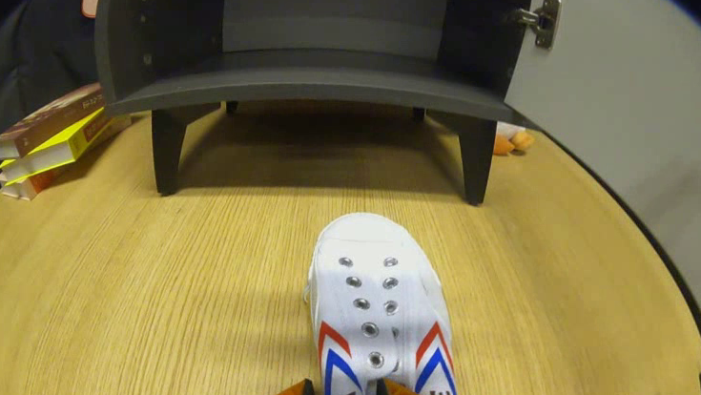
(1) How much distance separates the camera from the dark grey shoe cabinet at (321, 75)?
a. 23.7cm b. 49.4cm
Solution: a.
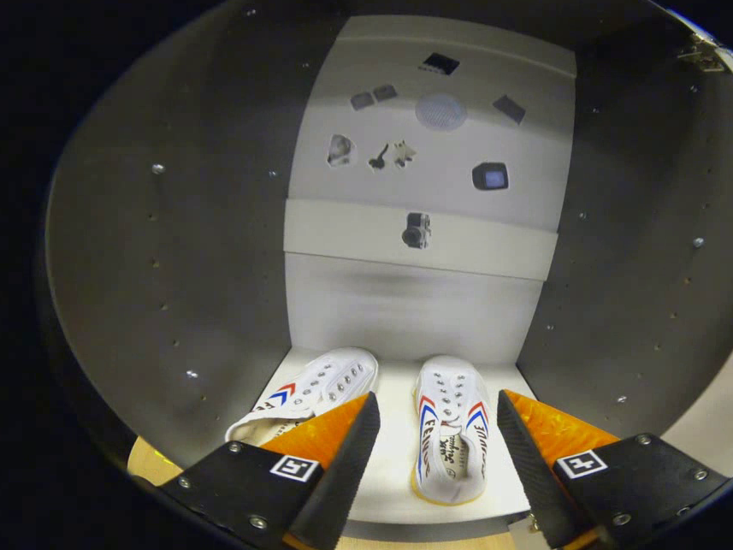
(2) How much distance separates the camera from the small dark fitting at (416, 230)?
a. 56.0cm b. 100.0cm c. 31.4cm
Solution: c.
